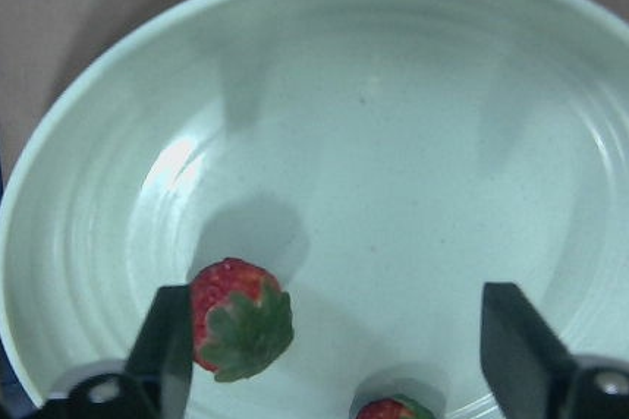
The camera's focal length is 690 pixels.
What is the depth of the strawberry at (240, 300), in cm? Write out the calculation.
Real size ≈ 3.3 cm
Edges: (238, 259), (245, 377)
Apparent size = √((245 - 238)² + (377 - 259)²) = 118 px
Depth = focal length × real size / apparent size = 690 × 3.3 / 118 = 19.3 cm
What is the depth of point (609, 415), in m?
0.097
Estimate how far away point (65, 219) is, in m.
0.177
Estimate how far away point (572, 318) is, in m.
0.210
